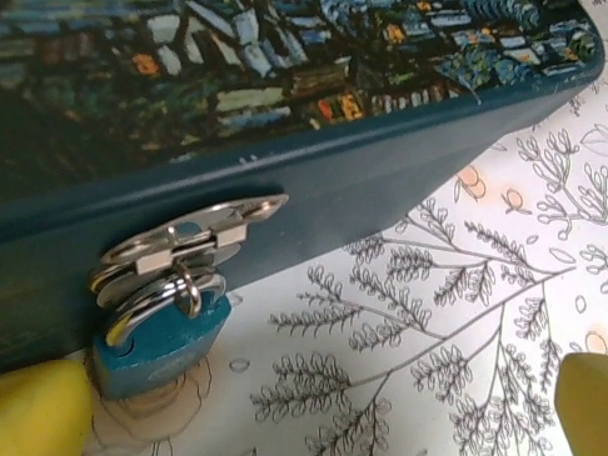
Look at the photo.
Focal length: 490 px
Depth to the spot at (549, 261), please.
166 mm
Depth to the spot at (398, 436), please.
123 mm
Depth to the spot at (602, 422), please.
80 mm
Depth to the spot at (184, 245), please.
68 mm
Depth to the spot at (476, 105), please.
70 mm
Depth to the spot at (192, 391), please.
110 mm
